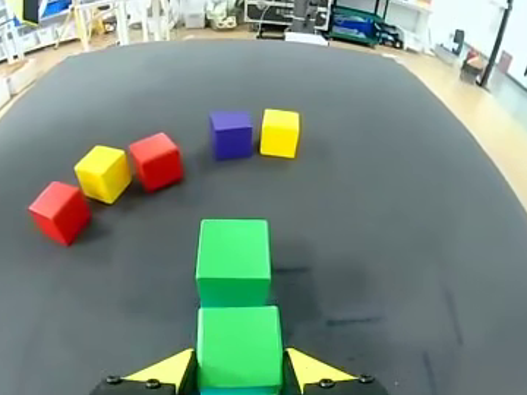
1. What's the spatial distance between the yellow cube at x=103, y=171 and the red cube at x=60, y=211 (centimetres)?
about 4.2 cm
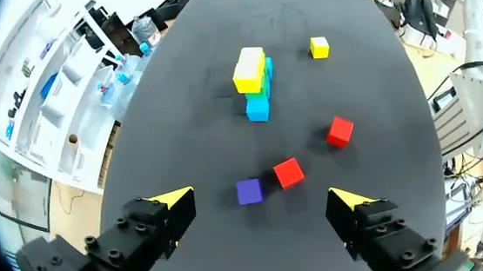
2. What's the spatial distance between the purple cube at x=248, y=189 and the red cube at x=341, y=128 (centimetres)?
about 15.1 cm
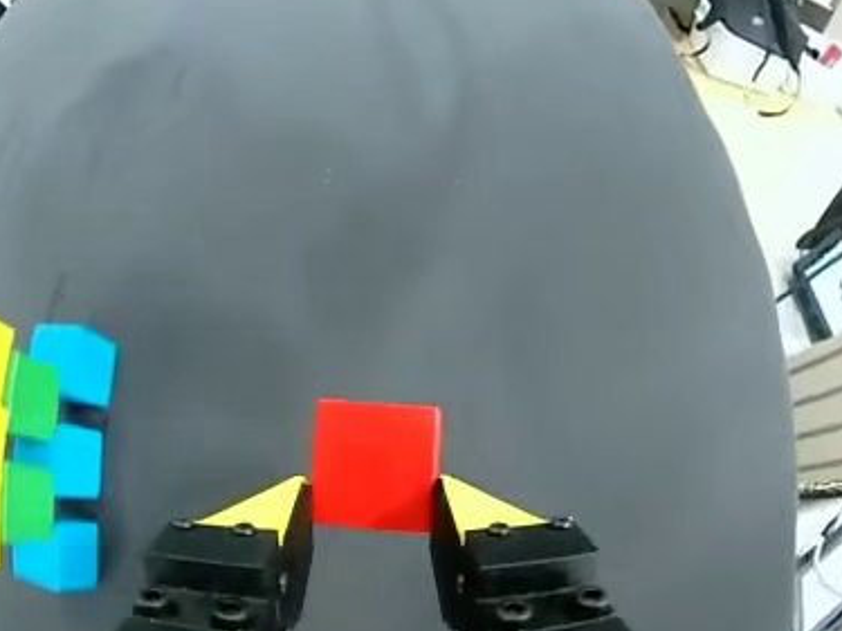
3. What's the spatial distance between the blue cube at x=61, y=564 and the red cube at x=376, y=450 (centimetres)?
about 14.9 cm
